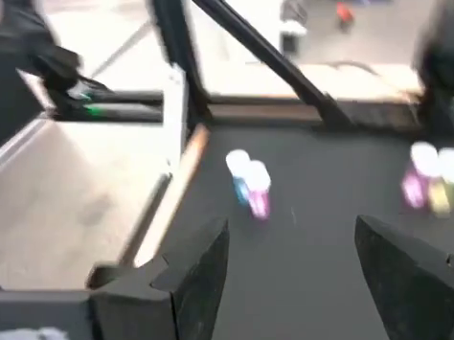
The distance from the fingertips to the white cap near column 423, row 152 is 0.286m.
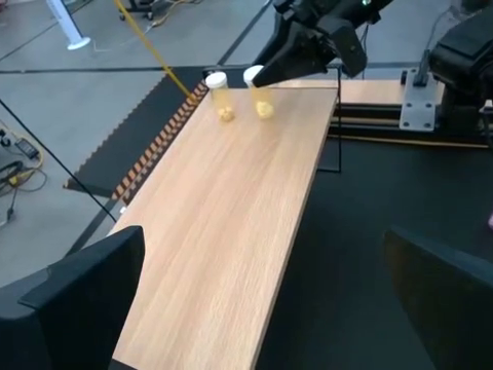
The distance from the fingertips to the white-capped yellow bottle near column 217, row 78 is 0.345m.
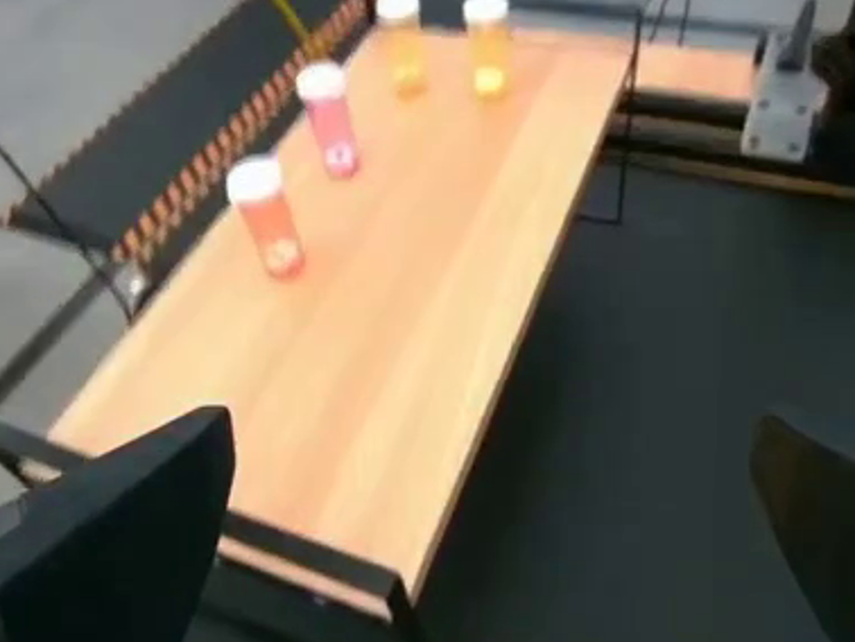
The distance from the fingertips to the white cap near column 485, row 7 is 0.393m.
